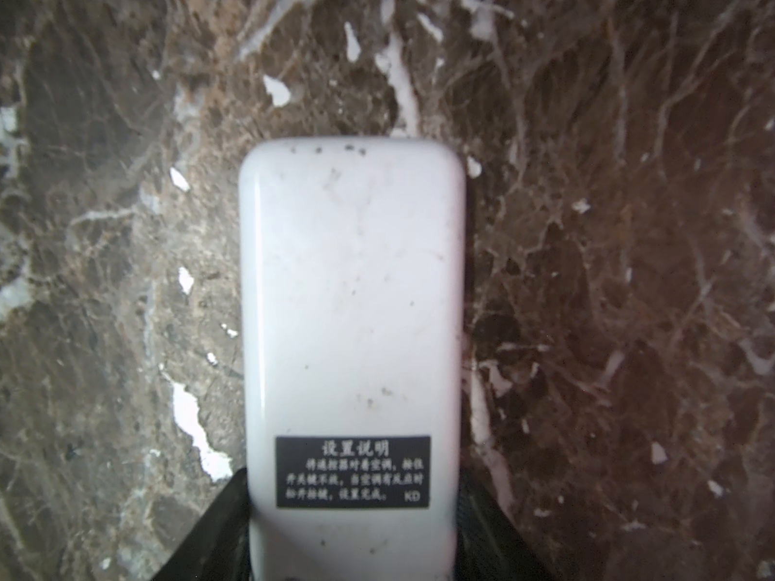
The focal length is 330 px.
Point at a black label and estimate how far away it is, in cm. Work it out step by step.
Pixel: (332, 473)
Endpoints: (276, 472), (429, 472)
Size in the image = 429 - 276 = 153 px
Actual size: about 3.6 cm
Depth = focal length * actual size / size in the image = 330 * 3.6 / 153 = 7.8 cm
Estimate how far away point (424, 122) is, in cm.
8.8
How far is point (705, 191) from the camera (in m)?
0.088
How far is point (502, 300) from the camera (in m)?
0.092
